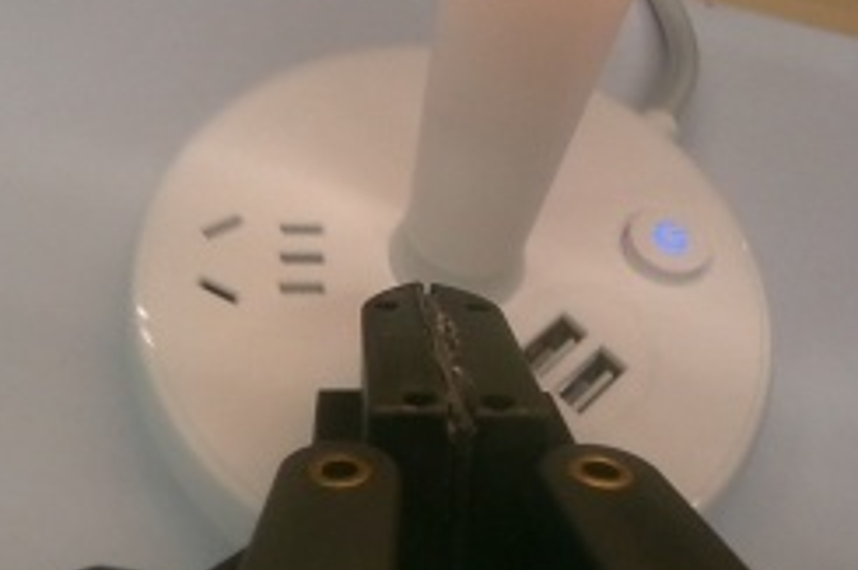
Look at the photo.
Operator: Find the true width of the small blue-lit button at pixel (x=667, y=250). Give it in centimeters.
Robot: 1.5 cm
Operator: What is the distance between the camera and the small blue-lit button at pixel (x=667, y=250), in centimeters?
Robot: 13.9 cm
